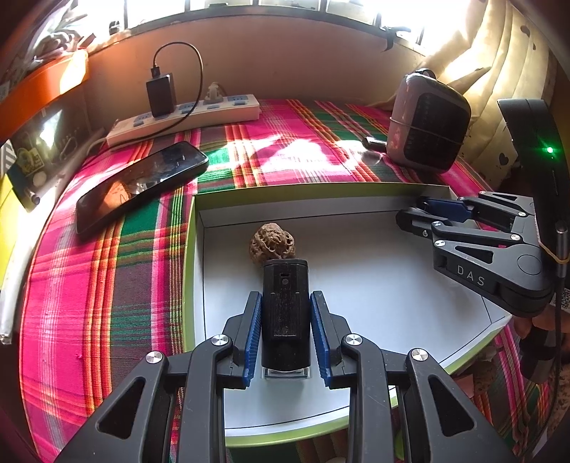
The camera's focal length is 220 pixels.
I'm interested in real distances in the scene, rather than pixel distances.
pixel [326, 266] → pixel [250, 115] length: 263 mm
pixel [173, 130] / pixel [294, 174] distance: 210 mm
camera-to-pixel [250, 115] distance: 290 mm
